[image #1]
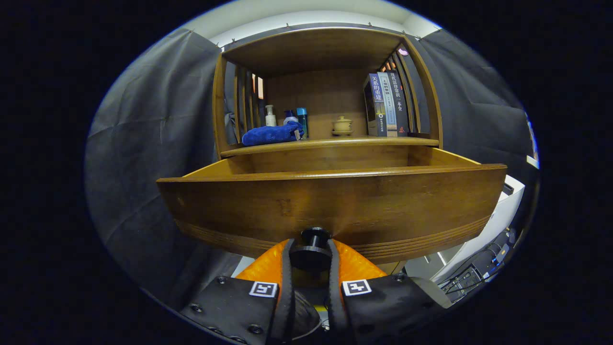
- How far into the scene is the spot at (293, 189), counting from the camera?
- About 131 mm.
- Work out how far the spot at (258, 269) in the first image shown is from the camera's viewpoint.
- About 87 mm.
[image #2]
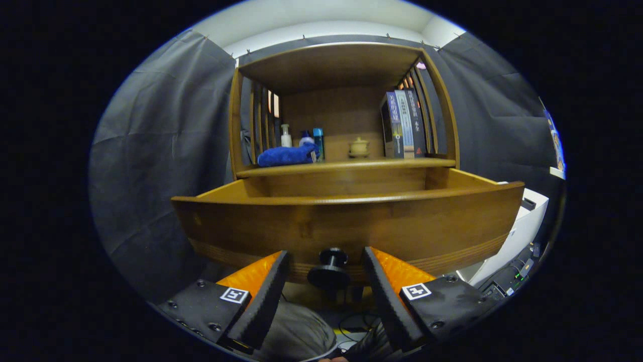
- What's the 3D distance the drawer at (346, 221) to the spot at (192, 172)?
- About 1020 mm.
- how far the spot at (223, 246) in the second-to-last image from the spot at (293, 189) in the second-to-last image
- About 166 mm.
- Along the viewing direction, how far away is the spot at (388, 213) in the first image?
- About 130 mm.
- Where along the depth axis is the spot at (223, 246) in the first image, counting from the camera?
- About 187 mm.
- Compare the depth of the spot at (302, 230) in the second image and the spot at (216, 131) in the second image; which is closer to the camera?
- The spot at (302, 230) in the second image.
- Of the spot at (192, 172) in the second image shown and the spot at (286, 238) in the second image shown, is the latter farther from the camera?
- No.
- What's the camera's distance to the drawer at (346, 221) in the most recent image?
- About 151 mm.
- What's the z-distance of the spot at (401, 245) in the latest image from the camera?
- About 154 mm.
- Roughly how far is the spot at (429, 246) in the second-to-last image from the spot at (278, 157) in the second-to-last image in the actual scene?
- About 437 mm.
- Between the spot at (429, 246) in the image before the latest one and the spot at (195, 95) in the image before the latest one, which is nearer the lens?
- The spot at (429, 246) in the image before the latest one.
